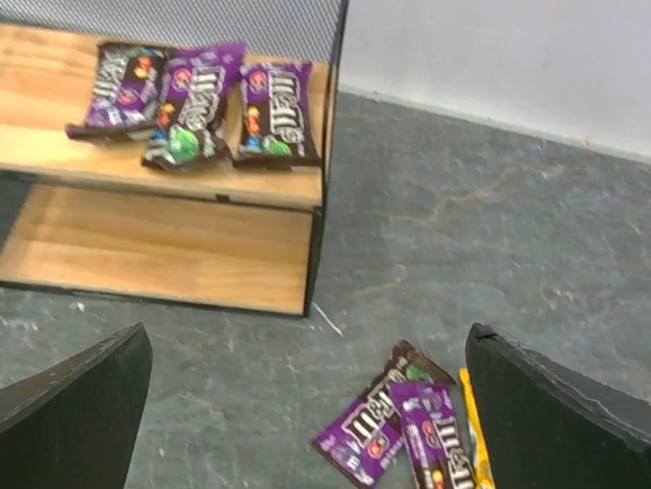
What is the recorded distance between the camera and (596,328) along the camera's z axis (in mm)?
561

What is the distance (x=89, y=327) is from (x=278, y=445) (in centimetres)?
20.0

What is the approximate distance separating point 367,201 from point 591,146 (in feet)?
1.012

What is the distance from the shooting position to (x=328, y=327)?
0.527 meters

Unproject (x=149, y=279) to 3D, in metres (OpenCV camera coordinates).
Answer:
(-0.162, 0.033, 0.520)

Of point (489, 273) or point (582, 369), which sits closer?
point (582, 369)

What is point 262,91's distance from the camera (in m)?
0.424

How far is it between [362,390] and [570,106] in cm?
45.2

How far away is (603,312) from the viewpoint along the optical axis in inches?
22.53

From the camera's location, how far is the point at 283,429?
46.7 cm

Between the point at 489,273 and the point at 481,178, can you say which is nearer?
the point at 489,273

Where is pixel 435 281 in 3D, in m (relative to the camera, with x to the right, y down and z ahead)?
(0.110, 0.038, 0.571)

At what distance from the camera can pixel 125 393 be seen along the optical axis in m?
0.127

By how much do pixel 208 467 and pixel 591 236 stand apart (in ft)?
1.533

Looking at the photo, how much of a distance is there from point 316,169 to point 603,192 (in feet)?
1.398

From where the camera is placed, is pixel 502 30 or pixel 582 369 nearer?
pixel 582 369

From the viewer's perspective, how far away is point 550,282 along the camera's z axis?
1.922 ft

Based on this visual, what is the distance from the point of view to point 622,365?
539 mm

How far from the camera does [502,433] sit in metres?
0.122

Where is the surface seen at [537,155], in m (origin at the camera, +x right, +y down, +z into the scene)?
(0.255, -0.106, 0.692)

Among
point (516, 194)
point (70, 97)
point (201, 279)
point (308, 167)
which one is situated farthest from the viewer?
point (516, 194)

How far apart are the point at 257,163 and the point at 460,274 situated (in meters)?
0.277

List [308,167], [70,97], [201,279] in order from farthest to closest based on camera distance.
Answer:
[201,279], [70,97], [308,167]
